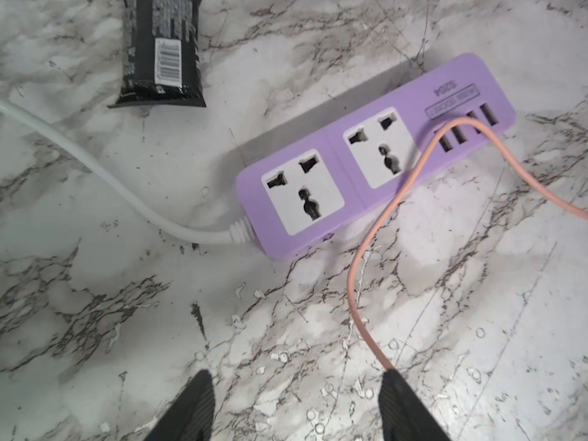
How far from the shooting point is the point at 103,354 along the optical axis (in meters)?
0.16

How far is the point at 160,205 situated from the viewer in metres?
0.18

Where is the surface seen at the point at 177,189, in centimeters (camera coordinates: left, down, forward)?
(7.0, -1.8, 17.9)

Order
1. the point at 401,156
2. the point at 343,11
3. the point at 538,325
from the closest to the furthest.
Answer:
the point at 401,156, the point at 538,325, the point at 343,11

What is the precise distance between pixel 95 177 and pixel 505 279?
0.25 metres

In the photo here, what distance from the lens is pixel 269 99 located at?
0.623 ft

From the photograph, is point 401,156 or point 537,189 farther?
point 537,189

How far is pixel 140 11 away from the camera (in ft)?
0.57

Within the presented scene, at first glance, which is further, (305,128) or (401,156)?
(305,128)

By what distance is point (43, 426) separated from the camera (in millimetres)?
157

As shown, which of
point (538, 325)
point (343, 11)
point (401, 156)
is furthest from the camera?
point (343, 11)

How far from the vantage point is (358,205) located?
0.502 ft

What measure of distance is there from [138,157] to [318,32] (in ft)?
0.46

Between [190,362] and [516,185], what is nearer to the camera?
[190,362]

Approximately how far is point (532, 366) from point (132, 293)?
0.766 feet

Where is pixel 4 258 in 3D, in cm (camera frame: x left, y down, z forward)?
(16.4, 2.0, 16.7)

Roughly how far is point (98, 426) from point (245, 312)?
0.308 ft

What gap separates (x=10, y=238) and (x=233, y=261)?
128 millimetres

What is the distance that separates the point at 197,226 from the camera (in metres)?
0.18

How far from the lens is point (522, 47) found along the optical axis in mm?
206

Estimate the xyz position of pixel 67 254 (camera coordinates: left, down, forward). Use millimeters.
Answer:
(130, 18, 170)

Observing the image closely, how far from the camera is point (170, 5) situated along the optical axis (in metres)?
0.18

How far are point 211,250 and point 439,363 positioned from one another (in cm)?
14.5
